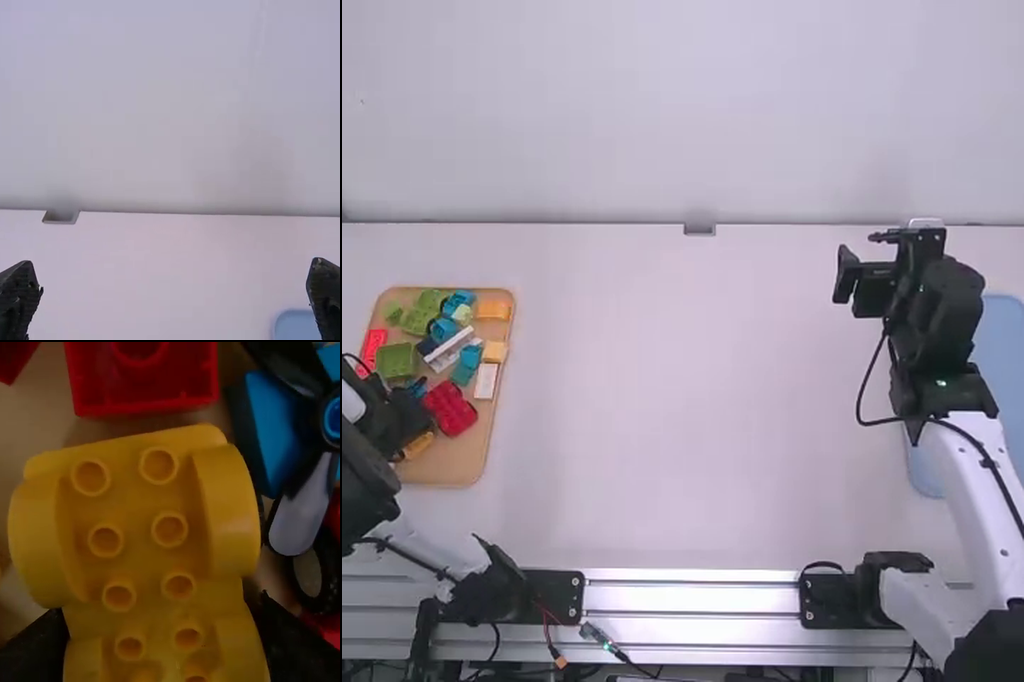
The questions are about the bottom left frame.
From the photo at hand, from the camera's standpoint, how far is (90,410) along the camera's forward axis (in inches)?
2.58

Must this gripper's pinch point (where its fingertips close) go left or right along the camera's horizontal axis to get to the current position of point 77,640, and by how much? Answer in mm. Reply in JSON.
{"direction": "left", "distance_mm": 22}

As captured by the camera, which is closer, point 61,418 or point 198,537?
point 198,537

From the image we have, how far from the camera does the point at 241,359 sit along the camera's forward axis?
85 mm

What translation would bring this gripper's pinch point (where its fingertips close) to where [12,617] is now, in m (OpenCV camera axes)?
(-0.056, 0.005, 0.007)

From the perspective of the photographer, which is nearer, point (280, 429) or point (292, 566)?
point (280, 429)

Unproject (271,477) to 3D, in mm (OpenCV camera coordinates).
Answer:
(27, -9, 76)

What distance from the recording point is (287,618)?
0.253ft

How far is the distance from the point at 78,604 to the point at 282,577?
7.3 cm

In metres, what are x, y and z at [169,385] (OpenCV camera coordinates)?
(0.000, -0.031, 0.067)

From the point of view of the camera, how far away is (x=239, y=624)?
0.07 meters

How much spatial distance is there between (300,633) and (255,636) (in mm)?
11

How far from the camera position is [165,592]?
0.223 ft

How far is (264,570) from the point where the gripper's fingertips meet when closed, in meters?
0.04

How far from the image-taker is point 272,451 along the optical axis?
74 mm

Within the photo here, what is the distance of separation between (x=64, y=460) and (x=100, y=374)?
22 mm

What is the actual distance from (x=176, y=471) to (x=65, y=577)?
0.03 metres

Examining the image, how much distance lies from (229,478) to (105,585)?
0.127 ft

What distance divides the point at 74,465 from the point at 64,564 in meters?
0.02

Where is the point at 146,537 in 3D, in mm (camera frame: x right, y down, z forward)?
(-6, 6, 66)

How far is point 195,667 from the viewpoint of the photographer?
7.4 cm

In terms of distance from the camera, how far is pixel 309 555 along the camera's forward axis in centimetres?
8.5

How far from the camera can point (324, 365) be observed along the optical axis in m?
0.07

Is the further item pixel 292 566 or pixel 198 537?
pixel 292 566
